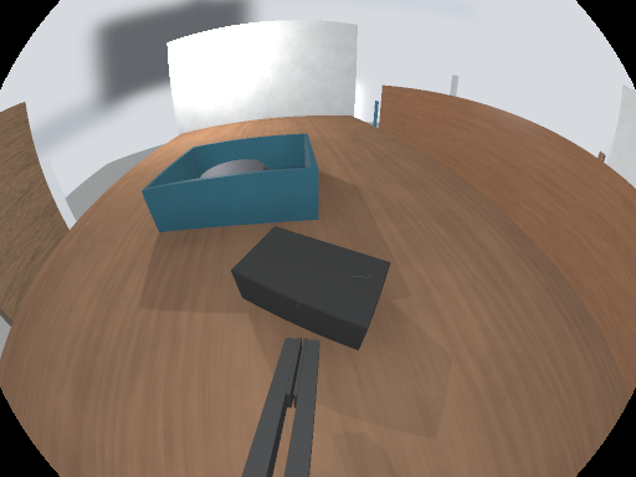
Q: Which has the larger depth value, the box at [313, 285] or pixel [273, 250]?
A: pixel [273, 250]
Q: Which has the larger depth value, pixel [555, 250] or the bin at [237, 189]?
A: pixel [555, 250]
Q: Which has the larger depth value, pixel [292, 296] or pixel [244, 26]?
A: pixel [244, 26]
